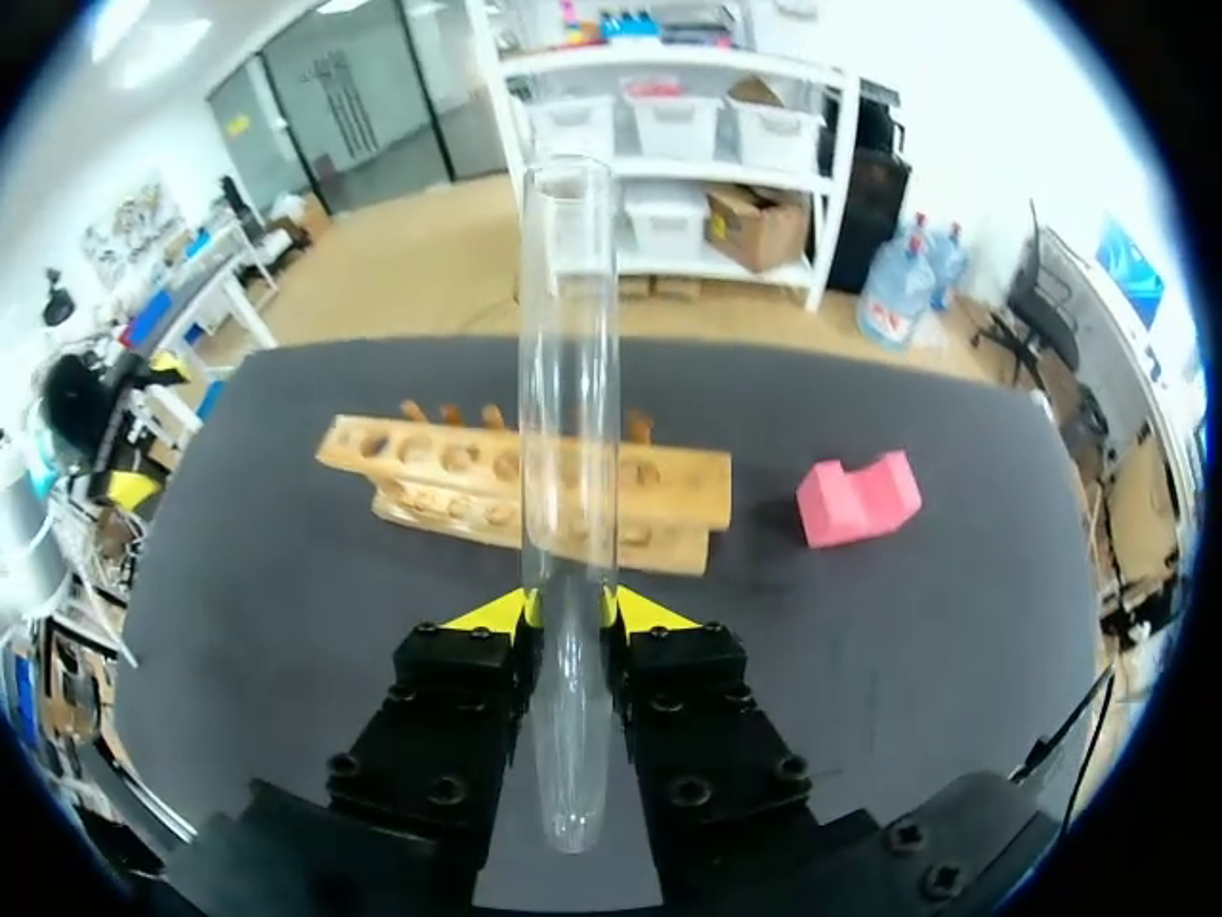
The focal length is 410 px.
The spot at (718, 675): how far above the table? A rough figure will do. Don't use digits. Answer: Sixteen centimetres.
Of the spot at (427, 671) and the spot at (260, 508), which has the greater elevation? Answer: The spot at (427, 671).
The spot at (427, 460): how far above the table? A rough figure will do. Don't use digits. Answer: Eight centimetres.
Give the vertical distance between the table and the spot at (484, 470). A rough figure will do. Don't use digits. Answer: Eight centimetres.
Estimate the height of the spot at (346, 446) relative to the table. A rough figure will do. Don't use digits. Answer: Eight centimetres.
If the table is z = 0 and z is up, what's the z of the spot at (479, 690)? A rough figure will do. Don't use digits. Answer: Seventeen centimetres.
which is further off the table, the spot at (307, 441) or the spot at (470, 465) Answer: The spot at (470, 465).
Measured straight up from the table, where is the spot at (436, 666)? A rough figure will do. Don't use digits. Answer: Seventeen centimetres.
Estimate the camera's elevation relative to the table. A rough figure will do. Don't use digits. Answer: Twenty-five centimetres.
